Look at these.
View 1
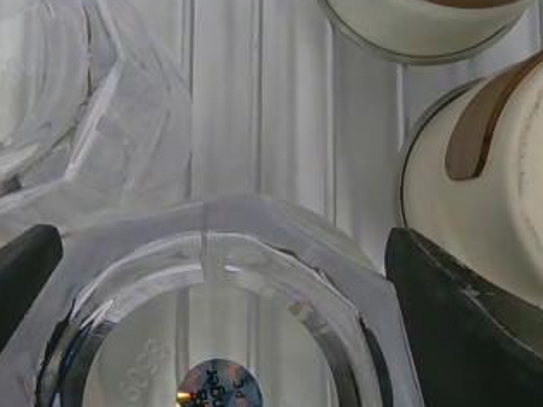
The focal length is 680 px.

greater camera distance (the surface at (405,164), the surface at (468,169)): The surface at (405,164)
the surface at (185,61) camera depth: 257 millimeters
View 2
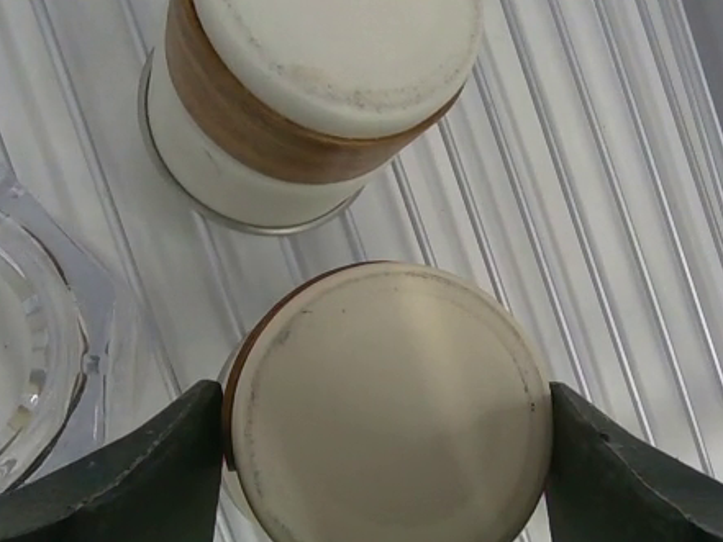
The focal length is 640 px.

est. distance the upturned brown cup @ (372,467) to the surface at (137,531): 42 millimeters
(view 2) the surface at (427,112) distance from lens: 141 millimeters
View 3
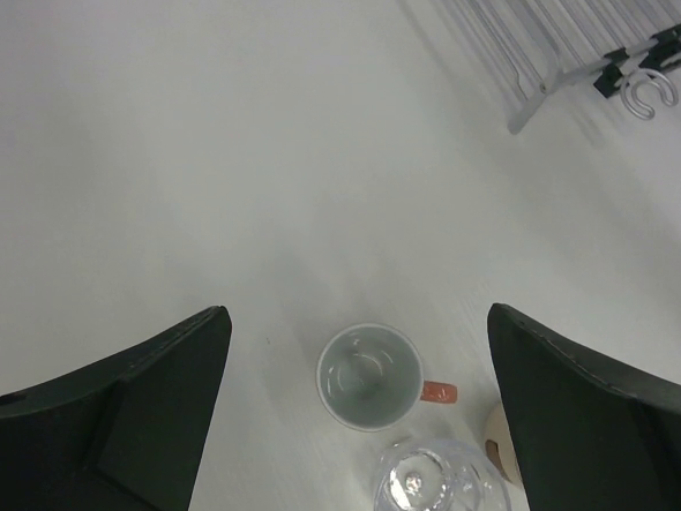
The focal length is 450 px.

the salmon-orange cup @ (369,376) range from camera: 363 millimeters
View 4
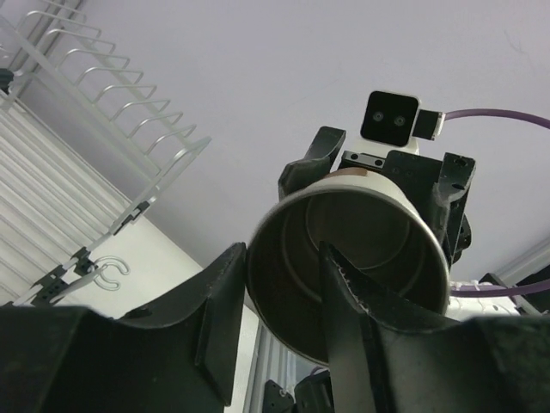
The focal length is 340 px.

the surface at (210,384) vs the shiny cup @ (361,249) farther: The shiny cup @ (361,249)
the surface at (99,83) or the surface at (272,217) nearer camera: The surface at (272,217)
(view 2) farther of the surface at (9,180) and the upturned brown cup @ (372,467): The surface at (9,180)
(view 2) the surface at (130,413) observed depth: 227 millimeters
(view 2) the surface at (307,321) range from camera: 124 millimeters
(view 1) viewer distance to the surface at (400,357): 134 millimeters
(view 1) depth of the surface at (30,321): 125 millimeters
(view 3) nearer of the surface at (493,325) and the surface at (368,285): The surface at (493,325)
